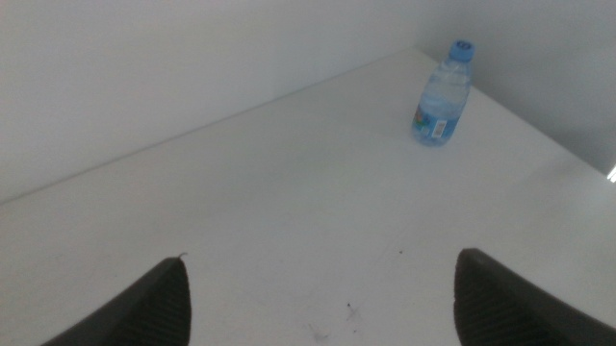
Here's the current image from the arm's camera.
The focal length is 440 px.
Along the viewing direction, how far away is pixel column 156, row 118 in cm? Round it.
63 cm
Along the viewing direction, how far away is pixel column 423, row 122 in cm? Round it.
66 cm
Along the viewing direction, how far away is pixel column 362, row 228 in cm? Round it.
58 cm
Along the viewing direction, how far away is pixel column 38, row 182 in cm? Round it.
58 cm
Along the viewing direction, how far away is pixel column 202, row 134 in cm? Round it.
70 cm
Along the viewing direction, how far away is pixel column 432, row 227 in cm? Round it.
59 cm
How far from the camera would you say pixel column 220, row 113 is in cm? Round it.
70 cm
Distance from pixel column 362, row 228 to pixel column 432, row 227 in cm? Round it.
9 cm
